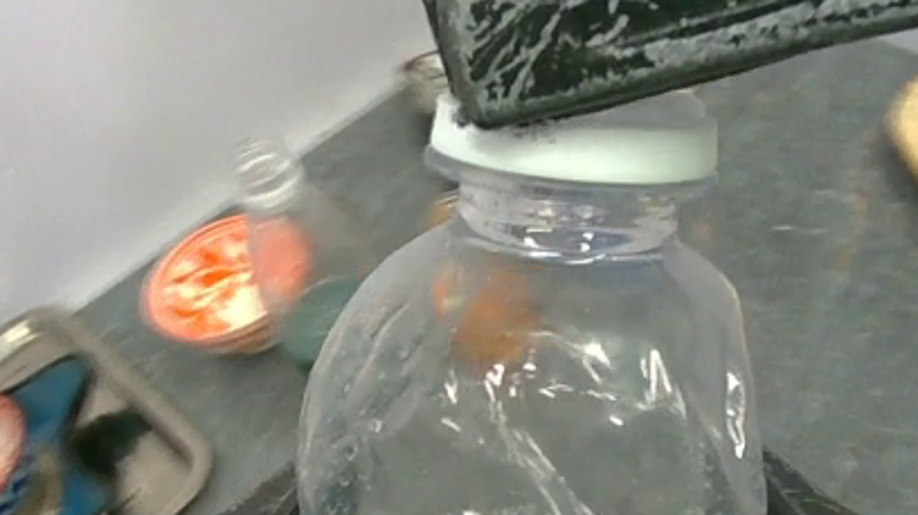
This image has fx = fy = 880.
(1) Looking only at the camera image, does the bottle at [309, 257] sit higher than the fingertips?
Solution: yes
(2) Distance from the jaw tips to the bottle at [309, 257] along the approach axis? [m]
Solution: roughly 0.230 m
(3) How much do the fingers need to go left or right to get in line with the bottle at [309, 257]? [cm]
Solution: left by 11.7 cm
